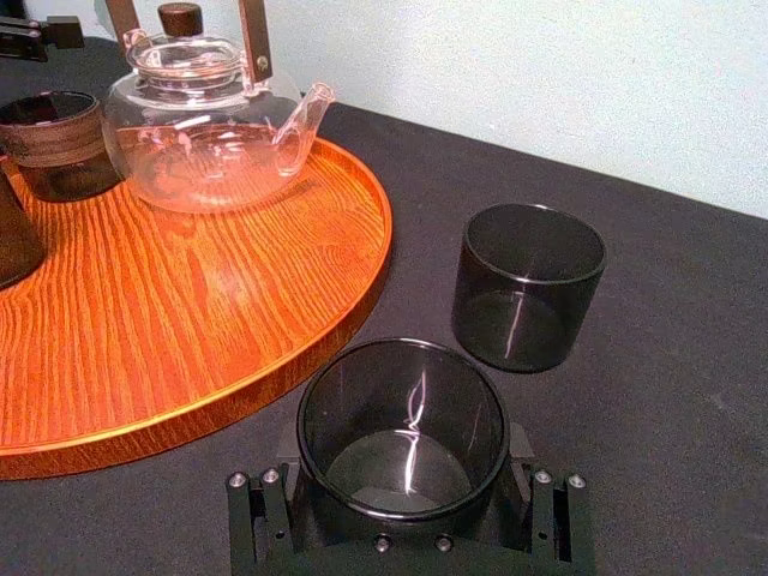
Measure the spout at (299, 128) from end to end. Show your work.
Actual size ≈ 6.5 cm
Opposite edges: (279, 170), (322, 83)
Size in the image = √((322 − 279)² + (170 − 83)²) = 97 px
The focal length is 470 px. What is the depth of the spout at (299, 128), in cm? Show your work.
Depth = focal length × actual size ÷ size in the image = 470 × 6.5 ÷ 97 = 31.5 cm
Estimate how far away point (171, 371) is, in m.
0.227
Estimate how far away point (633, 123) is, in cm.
37.0
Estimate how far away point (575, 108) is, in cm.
39.0
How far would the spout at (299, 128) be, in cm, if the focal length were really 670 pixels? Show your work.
Depth = focal length × actual size ÷ size in the image = 670 × 6.5 ÷ 97 = 44.9 cm
